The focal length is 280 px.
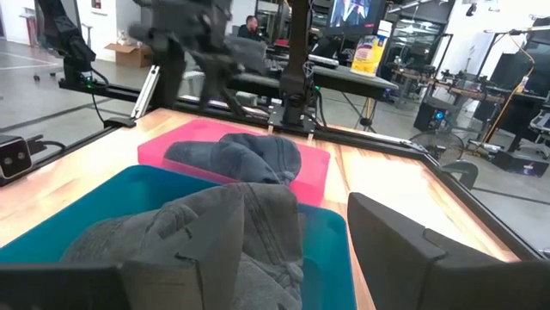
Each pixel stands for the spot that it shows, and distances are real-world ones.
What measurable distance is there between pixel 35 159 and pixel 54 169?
1.24 inches

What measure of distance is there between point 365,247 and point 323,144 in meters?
0.633

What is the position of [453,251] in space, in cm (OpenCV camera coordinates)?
(4.1, 2.1, 6.2)

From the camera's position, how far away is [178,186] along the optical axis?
33.0 centimetres

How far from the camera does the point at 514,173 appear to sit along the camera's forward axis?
3.394 meters

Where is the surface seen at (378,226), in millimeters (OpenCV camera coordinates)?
(31, 20, 81)

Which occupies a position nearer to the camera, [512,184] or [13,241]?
[13,241]

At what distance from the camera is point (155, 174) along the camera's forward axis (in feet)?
1.075

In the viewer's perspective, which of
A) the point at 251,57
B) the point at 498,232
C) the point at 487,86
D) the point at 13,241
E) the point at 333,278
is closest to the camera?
the point at 13,241

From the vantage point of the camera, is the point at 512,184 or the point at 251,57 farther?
the point at 512,184

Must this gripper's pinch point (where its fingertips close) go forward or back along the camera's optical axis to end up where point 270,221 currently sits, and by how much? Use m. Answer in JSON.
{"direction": "forward", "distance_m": 0.131}

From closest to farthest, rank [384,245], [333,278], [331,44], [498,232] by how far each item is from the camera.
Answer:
1. [384,245]
2. [333,278]
3. [498,232]
4. [331,44]

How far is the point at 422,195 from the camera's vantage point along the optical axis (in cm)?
54.9

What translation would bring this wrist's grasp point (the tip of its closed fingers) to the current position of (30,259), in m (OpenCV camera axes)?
(-0.193, 0.059, 0.098)

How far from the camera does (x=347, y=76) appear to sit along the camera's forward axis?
102.1 centimetres

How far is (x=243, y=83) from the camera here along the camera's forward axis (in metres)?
1.060

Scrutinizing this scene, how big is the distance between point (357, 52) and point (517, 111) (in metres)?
3.643

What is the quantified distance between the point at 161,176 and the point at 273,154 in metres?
0.138

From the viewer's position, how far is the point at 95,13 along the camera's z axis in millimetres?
4046

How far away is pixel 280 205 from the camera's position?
0.252 m

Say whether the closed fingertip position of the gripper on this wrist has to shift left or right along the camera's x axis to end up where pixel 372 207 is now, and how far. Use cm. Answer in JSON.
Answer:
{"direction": "right", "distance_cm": 2.2}

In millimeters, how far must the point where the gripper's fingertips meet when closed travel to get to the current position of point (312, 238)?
226

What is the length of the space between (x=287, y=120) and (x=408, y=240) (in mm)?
685

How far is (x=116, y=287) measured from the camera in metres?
0.035

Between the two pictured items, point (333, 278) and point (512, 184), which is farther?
point (512, 184)

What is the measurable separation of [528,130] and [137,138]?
463.5 centimetres

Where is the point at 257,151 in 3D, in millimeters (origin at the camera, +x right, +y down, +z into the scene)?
(-20, -7, 357)
